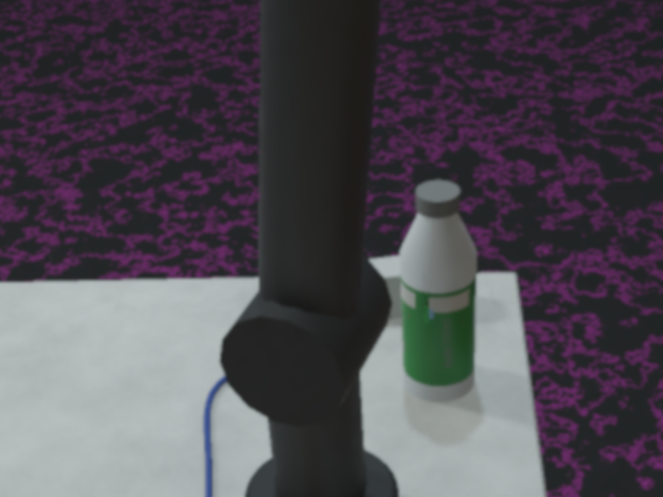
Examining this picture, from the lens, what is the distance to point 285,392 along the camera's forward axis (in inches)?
26.09

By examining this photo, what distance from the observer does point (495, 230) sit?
2653 millimetres

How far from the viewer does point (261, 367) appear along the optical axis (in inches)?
25.98

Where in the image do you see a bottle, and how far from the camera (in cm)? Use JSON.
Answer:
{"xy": [438, 297], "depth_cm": 82.7}

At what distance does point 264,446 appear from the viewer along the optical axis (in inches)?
33.22

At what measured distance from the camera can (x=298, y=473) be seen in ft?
2.34

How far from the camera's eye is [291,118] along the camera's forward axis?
22.93 inches

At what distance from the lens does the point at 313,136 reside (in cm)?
58.4

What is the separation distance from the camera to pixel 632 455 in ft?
6.58
